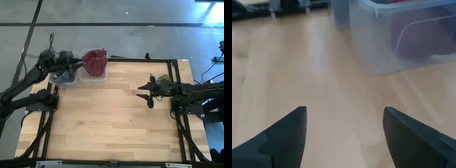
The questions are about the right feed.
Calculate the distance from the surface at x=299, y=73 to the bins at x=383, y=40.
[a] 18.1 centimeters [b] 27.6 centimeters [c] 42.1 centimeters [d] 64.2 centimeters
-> a
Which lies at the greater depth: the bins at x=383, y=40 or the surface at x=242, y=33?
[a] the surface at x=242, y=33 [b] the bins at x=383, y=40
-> a
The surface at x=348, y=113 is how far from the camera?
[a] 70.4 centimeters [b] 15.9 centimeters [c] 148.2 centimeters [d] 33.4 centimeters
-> d
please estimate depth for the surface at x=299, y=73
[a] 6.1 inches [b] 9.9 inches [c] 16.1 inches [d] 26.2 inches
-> c
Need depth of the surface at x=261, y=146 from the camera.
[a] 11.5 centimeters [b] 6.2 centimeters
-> b
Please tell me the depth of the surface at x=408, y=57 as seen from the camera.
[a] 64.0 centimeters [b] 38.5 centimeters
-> b
